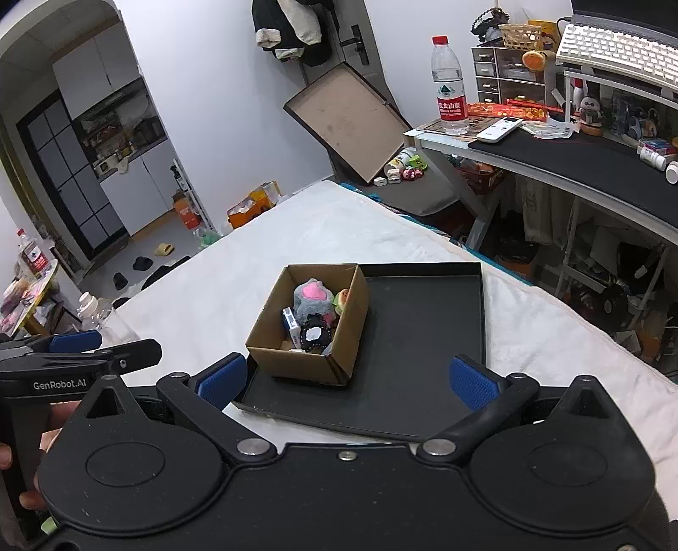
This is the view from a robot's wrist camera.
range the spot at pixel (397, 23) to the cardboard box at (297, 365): 1.25 meters.
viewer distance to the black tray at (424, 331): 0.54 meters.
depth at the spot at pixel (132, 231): 2.53 meters.
